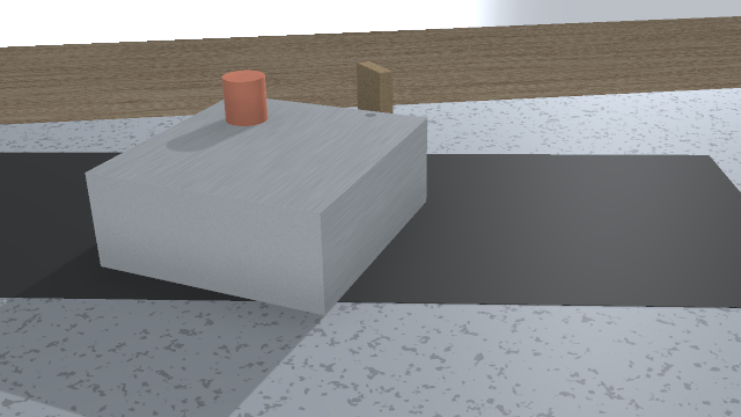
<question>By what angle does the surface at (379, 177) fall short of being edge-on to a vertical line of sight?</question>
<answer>approximately 0 degrees</answer>
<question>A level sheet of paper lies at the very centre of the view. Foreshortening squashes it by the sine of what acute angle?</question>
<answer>approximately 25 degrees</answer>
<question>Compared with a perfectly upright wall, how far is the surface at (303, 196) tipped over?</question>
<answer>approximately 90 degrees</answer>
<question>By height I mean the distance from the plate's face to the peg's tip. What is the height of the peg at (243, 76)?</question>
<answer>approximately 3.4 centimetres</answer>
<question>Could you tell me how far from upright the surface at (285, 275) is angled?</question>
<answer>approximately 0 degrees</answer>
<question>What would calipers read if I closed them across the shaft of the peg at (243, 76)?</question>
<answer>approximately 3.2 centimetres</answer>
